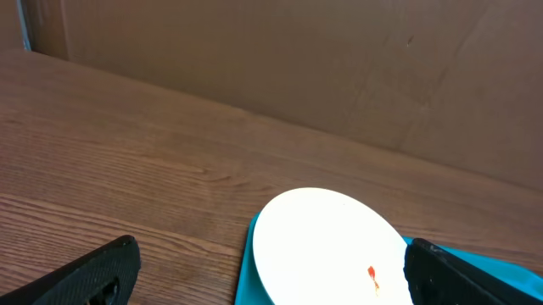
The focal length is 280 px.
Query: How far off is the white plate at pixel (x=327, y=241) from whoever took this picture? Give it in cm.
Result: It's 32.6 cm away.
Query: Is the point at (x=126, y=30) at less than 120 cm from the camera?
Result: Yes.
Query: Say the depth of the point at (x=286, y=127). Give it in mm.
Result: It's 582 mm away.
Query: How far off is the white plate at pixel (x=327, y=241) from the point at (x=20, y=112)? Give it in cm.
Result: It's about 44.7 cm.
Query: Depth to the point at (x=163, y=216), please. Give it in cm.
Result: Around 29.9 cm.
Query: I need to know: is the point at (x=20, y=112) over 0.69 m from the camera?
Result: No.
